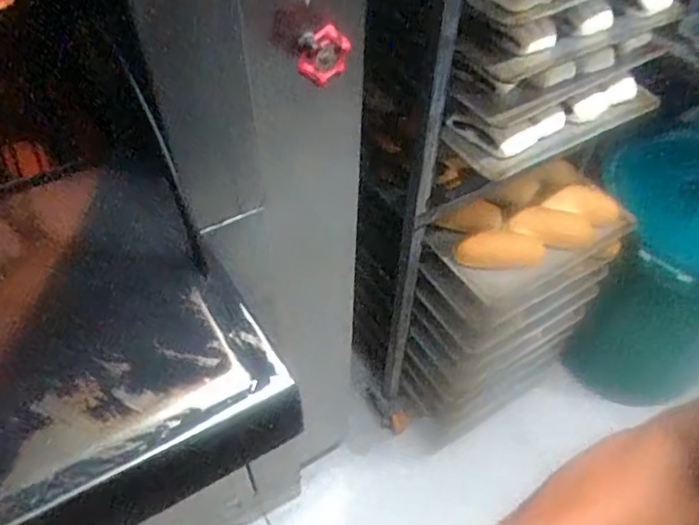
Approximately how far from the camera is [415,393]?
1237 millimetres

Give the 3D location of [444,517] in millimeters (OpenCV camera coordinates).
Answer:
(214, 574, 1360)

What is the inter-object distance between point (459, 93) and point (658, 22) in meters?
0.313

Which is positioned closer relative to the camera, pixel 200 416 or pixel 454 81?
pixel 200 416

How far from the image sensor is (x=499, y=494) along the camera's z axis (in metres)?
1.373

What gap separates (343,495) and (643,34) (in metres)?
1.048

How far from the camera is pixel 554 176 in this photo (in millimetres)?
1004

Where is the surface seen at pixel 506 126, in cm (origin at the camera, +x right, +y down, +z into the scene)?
(19.9, -17.2, 76.2)

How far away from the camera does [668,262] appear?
1.109m

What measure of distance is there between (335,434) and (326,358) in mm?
181

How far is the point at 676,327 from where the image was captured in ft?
4.086

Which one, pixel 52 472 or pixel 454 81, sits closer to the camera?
pixel 52 472

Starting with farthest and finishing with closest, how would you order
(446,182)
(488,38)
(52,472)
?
(446,182), (488,38), (52,472)

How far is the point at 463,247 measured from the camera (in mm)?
928

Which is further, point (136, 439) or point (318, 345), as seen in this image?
point (318, 345)

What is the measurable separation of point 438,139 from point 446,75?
116 millimetres

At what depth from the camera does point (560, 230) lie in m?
0.947

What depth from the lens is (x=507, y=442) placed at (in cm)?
138.6

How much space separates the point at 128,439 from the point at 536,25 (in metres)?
0.596

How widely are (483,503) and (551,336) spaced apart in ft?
1.528

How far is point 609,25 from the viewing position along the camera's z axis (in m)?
0.749

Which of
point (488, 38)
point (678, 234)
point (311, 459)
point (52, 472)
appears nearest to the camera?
point (52, 472)

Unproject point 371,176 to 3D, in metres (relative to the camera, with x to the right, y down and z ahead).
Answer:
(0.032, -0.127, 0.896)
